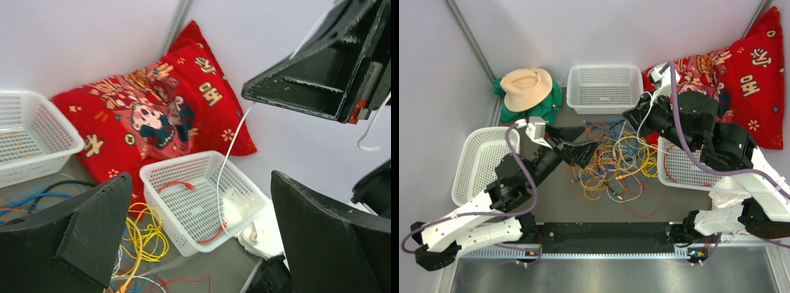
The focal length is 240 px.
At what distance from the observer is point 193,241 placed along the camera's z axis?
1.636 ft

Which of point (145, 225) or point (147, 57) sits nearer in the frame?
point (145, 225)

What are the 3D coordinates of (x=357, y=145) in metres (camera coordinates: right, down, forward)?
(0.450, -0.004, 0.672)

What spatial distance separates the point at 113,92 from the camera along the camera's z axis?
2.357ft

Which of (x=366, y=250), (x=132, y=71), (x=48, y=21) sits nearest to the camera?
(x=366, y=250)

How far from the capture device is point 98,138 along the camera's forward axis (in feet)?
2.056

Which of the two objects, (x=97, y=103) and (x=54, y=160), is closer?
(x=54, y=160)

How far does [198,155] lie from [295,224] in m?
0.663

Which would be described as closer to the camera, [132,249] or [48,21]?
[132,249]

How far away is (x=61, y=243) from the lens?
75mm

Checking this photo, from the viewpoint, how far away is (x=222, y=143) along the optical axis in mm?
818

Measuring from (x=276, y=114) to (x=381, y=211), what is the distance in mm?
431

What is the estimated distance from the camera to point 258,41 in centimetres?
76.6

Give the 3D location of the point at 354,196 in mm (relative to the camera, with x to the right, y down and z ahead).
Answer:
(299, 95, 453)

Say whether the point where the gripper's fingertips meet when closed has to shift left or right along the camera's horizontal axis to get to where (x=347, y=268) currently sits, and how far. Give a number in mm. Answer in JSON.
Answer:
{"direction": "right", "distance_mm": 43}

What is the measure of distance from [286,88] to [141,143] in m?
0.540

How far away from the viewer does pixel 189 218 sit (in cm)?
67.5

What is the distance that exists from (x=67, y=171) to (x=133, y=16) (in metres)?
0.509

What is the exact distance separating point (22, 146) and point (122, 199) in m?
0.638

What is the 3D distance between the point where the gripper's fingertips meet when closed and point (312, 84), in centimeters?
12.9

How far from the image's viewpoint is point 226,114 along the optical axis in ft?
2.570

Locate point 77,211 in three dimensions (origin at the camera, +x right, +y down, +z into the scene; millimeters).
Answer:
(-44, 23, 86)

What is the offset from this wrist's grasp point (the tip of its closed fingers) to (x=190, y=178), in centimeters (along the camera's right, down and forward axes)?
(-2.7, 8.4, 64.5)

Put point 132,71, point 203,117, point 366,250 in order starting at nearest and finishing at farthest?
1. point 366,250
2. point 203,117
3. point 132,71

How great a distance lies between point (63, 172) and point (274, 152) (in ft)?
2.106

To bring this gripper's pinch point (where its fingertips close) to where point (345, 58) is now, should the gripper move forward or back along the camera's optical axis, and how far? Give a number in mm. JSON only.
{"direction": "forward", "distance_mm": 45}

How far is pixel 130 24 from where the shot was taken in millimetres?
755
